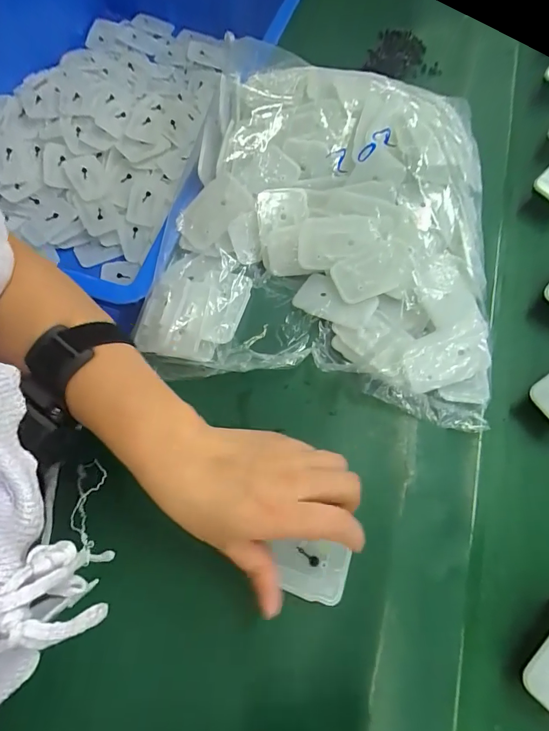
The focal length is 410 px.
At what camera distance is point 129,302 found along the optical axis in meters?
0.347

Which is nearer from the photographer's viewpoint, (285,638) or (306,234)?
(285,638)

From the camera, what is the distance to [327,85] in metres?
0.341

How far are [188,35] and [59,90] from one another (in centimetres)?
21.6

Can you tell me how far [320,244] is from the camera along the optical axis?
34.5 centimetres

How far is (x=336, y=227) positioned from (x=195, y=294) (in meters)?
0.131

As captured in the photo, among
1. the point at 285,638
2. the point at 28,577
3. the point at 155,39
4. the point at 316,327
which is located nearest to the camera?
the point at 28,577

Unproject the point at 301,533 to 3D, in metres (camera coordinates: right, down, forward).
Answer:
(0.015, 0.096, 0.233)

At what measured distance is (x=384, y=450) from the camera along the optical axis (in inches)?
12.19

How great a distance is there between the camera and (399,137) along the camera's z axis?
0.331 meters

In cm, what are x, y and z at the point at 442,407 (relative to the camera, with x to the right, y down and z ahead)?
(12.9, 3.3, 31.5)

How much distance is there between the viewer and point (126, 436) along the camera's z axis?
9.40 inches

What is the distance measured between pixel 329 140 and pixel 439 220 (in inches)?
4.40

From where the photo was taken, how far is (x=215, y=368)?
0.328 m

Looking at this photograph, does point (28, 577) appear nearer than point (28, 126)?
Yes

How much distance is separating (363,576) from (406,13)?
65.3 cm

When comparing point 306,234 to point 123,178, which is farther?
point 123,178

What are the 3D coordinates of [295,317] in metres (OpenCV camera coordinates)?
(0.017, -0.040, 0.343)

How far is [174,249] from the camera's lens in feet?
1.214

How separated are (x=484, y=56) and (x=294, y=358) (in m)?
0.599

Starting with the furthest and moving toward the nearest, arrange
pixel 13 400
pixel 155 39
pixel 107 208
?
pixel 155 39
pixel 107 208
pixel 13 400

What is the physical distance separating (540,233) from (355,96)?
0.217m

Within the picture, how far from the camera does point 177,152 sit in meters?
0.535
